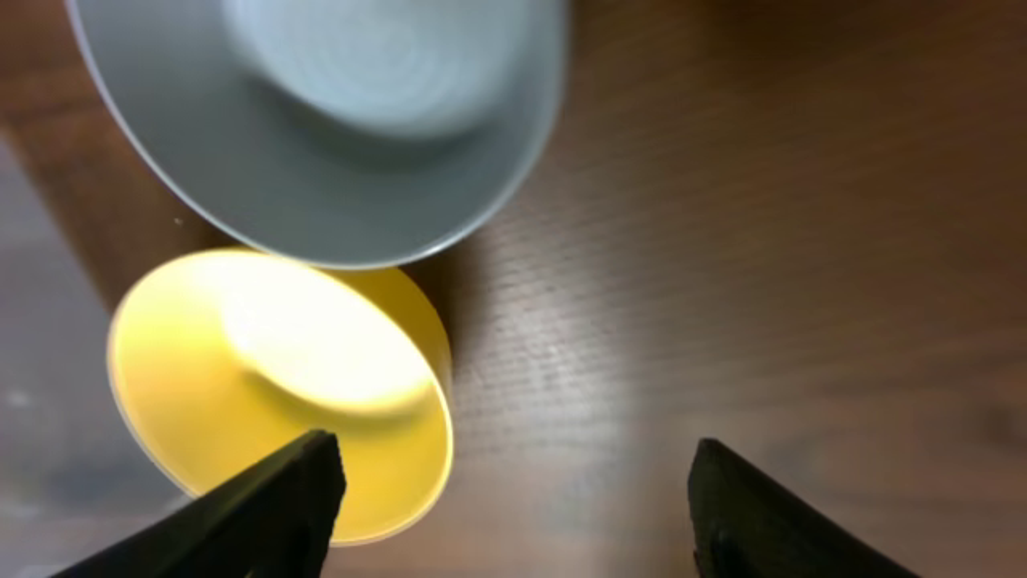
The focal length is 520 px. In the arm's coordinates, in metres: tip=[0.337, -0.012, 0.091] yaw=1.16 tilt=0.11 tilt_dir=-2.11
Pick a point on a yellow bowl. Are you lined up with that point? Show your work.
Yellow bowl: at (230, 378)
Going straight down, the gripper lands at: (541, 272)
Offset right in the picture ≈ -0.126 m
Offset up in the picture ≈ -0.051 m
Picture right, in the arm's axes = (cos(yaw), sin(yaw)) = (cos(1.16), sin(1.16)) = (0.399, 0.917)
Picture up, in the arm's axes = (-sin(yaw), cos(yaw)) = (-0.917, 0.399)
Move = offset right × picture right + offset up × picture up = -0.126 × (0.399, 0.917) + (-0.051) × (-0.917, 0.399) = (-0.004, -0.136) m
Goal = tip + move = (0.337, -0.012) + (-0.004, -0.136) = (0.333, -0.148) m
Distance to move = √((-0.004)² + (-0.136)²) = 0.136 m
Lined up (within 0.02 m)? 0.136 ≥ 0.02, so no
